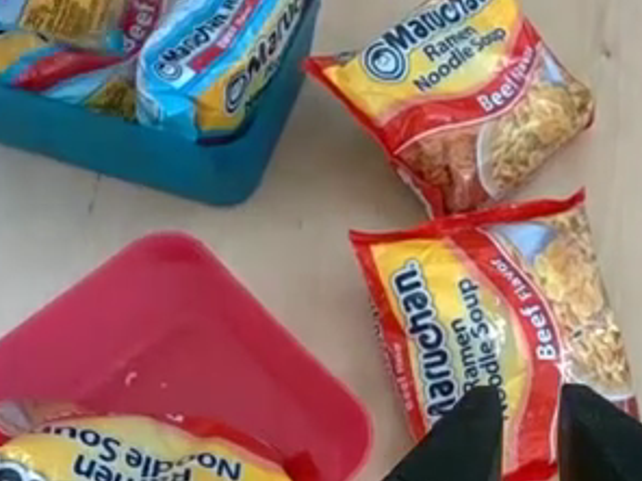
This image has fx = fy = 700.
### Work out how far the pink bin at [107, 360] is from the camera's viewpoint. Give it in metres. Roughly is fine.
0.33 m

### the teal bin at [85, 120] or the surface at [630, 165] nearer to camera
The teal bin at [85, 120]

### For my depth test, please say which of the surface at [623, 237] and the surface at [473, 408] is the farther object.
The surface at [623, 237]

